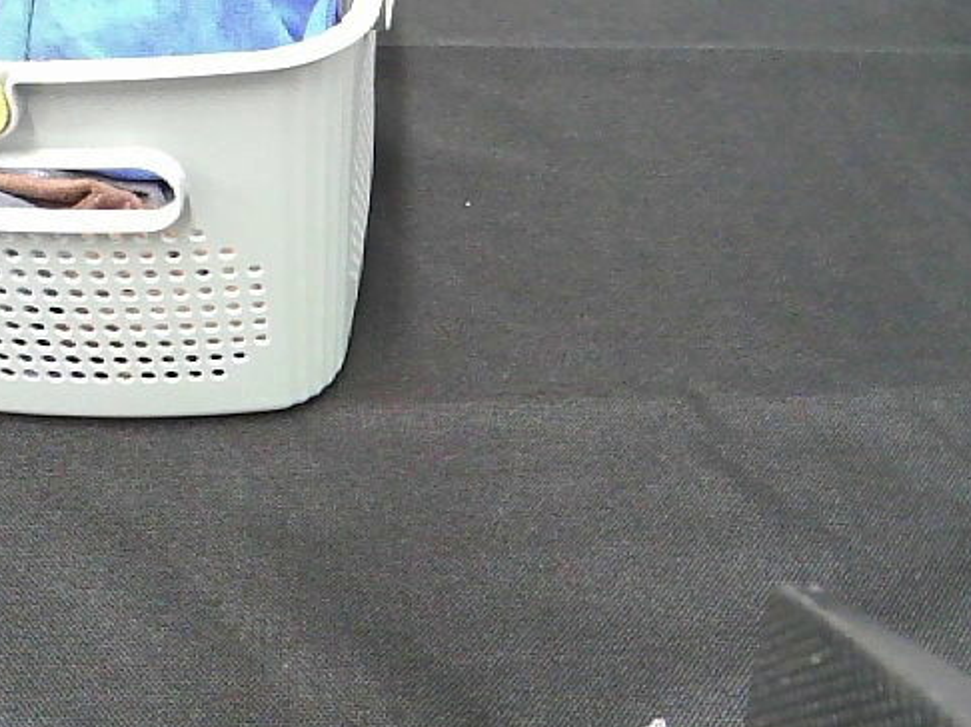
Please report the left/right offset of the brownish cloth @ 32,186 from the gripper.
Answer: Roughly 6 in left.
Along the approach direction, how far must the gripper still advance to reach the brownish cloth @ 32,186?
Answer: The brownish cloth @ 32,186 is 15 in ahead.
